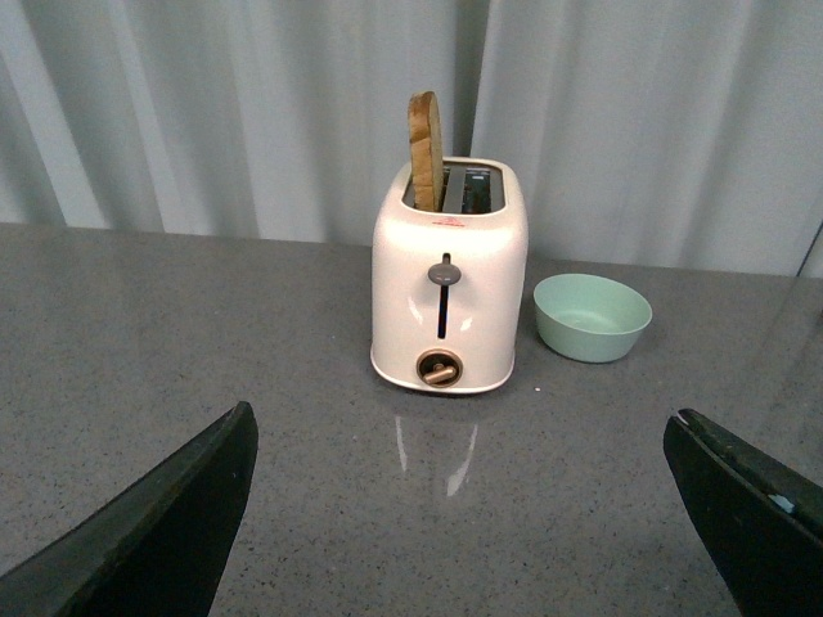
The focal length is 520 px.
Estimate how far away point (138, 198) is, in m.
0.759
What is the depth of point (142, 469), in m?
0.388
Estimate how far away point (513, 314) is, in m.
0.423
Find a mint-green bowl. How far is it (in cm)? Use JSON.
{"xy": [593, 318], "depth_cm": 58.1}
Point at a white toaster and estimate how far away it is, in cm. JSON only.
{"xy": [450, 266], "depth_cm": 37.3}
